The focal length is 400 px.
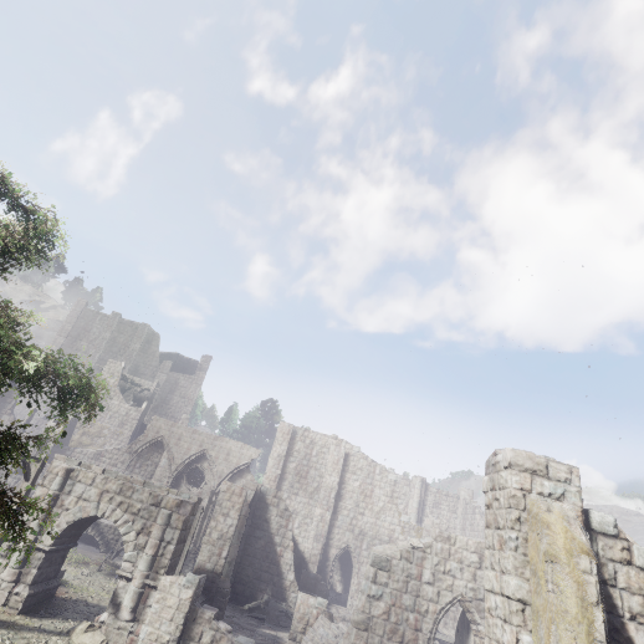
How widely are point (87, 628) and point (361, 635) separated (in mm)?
9317

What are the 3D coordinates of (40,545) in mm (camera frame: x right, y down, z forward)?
(-10575, 8354, 15120)

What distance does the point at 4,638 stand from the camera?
12348 millimetres

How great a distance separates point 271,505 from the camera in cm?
2552

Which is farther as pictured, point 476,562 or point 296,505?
point 296,505

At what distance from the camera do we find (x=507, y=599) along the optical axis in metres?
7.54

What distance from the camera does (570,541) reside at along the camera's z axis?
7.01 m

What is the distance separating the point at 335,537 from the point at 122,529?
72.7 feet

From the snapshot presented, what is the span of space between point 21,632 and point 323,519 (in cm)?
2366

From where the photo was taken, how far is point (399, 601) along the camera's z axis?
49.7 ft

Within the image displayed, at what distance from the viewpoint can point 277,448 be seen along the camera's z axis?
119 feet

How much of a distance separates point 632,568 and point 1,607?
18.7m

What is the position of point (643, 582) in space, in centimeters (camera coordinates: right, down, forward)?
(575, 467, 772)

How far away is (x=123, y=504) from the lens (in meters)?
16.1

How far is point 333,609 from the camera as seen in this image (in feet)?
100

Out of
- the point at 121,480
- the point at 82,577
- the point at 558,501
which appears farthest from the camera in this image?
the point at 82,577

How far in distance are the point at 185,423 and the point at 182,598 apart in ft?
81.1

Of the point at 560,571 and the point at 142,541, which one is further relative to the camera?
the point at 142,541

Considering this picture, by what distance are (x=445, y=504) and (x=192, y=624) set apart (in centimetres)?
3479

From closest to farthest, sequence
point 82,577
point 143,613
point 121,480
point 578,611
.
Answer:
point 578,611
point 143,613
point 121,480
point 82,577

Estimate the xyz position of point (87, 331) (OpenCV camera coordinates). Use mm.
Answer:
(-32812, 1401, 54524)

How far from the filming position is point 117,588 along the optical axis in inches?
590

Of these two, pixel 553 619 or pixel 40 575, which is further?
pixel 40 575
